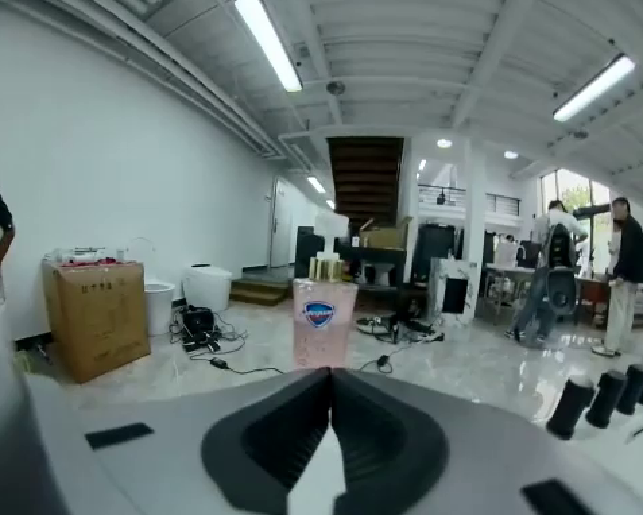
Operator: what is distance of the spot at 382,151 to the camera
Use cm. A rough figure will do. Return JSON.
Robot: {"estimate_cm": 309}
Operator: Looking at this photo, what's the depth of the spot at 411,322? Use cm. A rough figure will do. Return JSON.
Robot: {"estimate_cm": 178}
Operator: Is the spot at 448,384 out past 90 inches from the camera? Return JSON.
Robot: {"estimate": false}
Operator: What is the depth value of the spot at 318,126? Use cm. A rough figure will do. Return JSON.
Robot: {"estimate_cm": 294}
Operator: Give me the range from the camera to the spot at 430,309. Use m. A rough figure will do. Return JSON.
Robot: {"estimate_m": 2.22}
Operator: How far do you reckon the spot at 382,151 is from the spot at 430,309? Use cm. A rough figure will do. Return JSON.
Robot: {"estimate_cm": 256}
